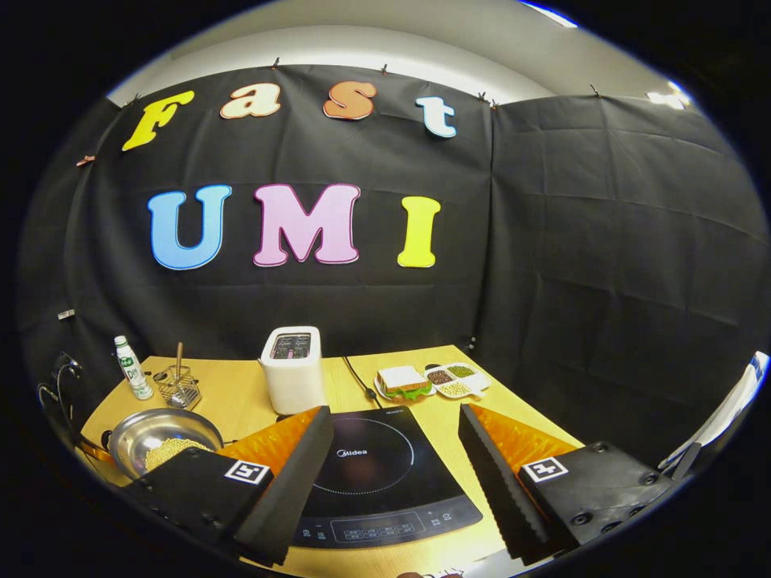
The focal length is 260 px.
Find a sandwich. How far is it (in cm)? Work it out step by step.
Pixel: (402, 382)
Opposite edges: (379, 383), (430, 383)
Span in the image = 430 − 379 = 51 px
True span ≈ 12.3 cm
Depth = focal length × true span ÷ span in the image = 260 × 12.3 ÷ 51 = 62.7 cm
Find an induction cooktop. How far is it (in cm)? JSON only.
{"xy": [381, 490], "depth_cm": 28.7}
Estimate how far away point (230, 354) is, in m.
0.834
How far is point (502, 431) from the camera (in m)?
0.101
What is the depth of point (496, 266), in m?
1.145
